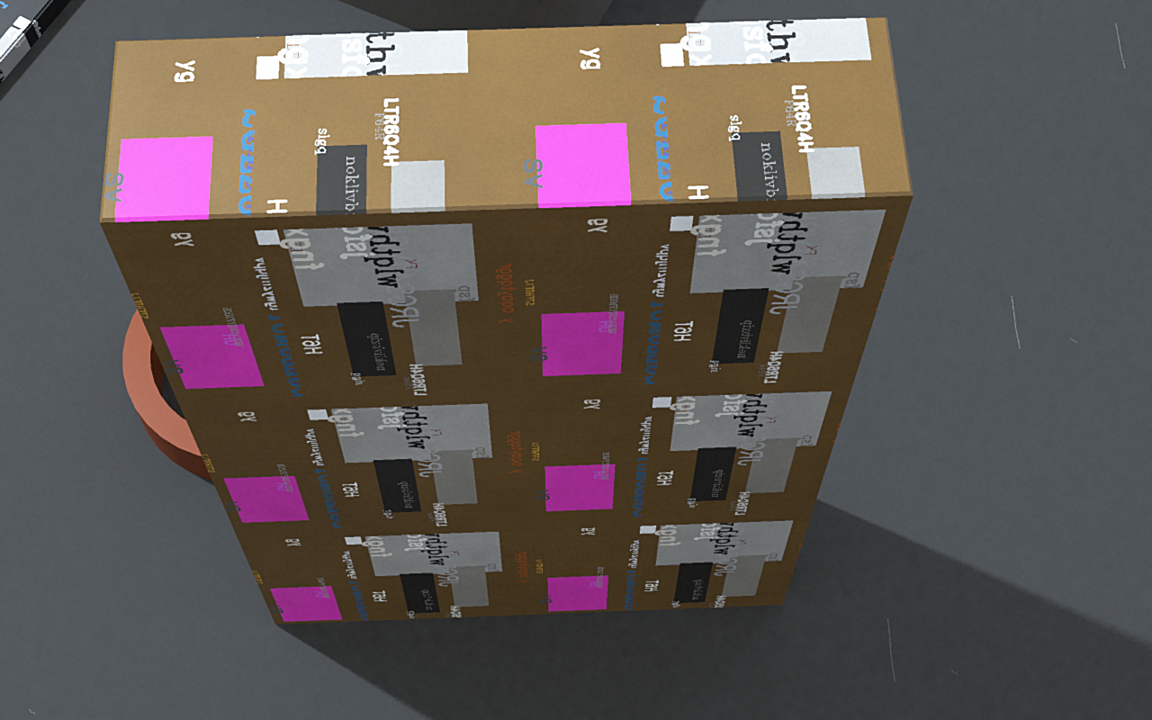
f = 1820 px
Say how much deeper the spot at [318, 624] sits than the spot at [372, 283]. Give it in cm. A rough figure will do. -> 23cm
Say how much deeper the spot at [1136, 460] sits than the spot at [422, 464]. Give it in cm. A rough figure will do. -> 16cm
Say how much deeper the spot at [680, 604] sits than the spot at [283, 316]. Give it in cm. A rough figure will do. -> 22cm
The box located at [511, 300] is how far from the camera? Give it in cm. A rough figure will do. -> 48cm
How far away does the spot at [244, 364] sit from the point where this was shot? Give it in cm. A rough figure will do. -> 51cm
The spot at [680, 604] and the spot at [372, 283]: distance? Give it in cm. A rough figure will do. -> 28cm
